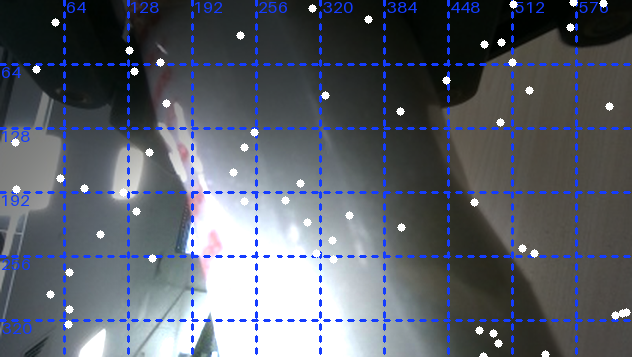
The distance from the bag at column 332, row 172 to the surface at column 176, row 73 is 36 millimetres.
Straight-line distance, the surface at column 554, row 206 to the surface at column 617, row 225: 39 millimetres.
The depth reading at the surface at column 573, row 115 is 202 millimetres.
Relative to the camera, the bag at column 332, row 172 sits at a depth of 55 millimetres.
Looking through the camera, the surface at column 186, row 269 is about 3084 millimetres away.
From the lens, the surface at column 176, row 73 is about 65 millimetres away.
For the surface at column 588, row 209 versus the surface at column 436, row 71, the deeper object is the surface at column 588, row 209.
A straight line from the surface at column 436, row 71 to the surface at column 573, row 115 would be 185 millimetres long.
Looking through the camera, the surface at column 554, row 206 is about 202 millimetres away.
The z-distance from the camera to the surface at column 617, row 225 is 163 millimetres.
